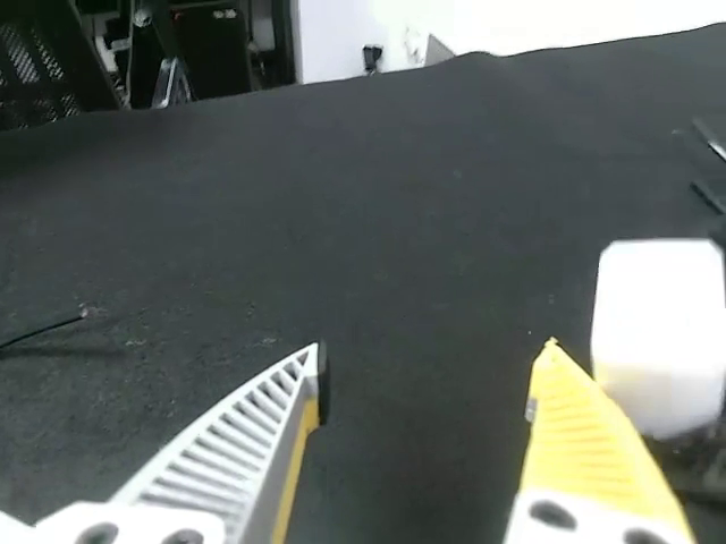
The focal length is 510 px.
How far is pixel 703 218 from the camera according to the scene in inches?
12.55

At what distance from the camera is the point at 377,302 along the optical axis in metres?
0.27

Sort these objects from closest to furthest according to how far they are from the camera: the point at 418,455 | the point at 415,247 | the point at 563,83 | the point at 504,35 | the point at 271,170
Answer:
the point at 418,455 < the point at 415,247 < the point at 271,170 < the point at 563,83 < the point at 504,35

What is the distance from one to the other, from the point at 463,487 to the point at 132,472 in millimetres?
133

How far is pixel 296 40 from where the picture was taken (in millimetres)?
1689

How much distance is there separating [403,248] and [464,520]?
14.9cm

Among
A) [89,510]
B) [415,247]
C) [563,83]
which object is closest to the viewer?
[89,510]

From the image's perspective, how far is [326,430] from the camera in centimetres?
22.2

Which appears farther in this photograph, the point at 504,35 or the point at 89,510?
the point at 504,35

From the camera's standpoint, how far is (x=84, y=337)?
25.6 centimetres

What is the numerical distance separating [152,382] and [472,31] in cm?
118.6

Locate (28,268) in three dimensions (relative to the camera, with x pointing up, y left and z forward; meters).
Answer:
(-0.001, 0.179, 0.288)

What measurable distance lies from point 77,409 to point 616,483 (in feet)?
0.72

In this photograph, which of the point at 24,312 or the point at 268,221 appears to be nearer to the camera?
the point at 24,312

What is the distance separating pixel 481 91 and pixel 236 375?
315 millimetres

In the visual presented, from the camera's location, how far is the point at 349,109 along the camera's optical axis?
1.338 feet

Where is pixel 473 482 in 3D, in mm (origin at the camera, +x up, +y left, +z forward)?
(-87, -49, 208)

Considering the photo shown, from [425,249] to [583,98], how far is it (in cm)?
22.7

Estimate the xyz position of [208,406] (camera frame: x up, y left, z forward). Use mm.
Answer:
(-62, 63, 229)

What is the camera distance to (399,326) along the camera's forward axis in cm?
26.0

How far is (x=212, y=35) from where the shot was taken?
1.43m

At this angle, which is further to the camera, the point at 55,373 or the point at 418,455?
the point at 55,373

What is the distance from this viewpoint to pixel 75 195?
13.10 inches
